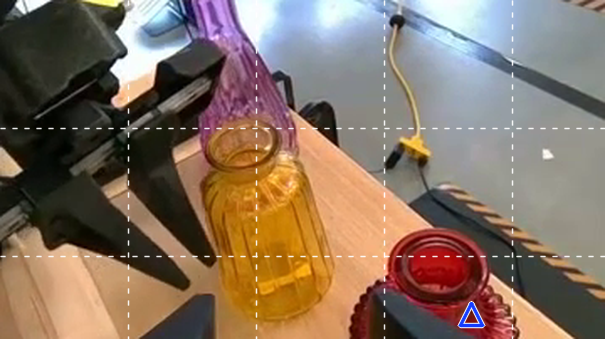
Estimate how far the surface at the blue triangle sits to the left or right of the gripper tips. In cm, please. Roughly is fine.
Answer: 6 centimetres right
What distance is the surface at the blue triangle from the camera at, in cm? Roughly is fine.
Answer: 18 centimetres
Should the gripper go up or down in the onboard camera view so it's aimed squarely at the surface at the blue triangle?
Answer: Down
